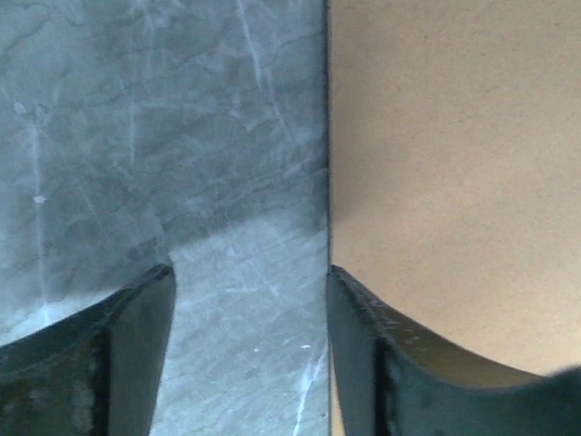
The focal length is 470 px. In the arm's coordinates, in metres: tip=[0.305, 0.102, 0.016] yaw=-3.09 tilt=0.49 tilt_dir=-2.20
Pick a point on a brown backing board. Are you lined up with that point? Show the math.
Brown backing board: pixel (527, 66)
Where the gripper would land: (239, 254)
Error right in the picture: about 0.099 m
Error up in the picture: about 0.057 m
Picture right, in the arm's axes = (cos(yaw), sin(yaw)) = (cos(-3.09), sin(-3.09)) = (-0.999, -0.052)
Picture up, in the arm's axes = (-sin(yaw), cos(yaw)) = (0.052, -0.999)
Move = error right * picture right + error up * picture up = 0.099 * (-0.999, -0.052) + 0.057 * (0.052, -0.999) = (-0.096, -0.062) m
Target = tip + move = (0.305, 0.102) + (-0.096, -0.062) = (0.209, 0.040) m
Length of the move = sqrt((-0.096)^2 + (-0.062)^2) = 0.114 m
Lined up (within 0.02 m)? 0.114 >= 0.02, so no
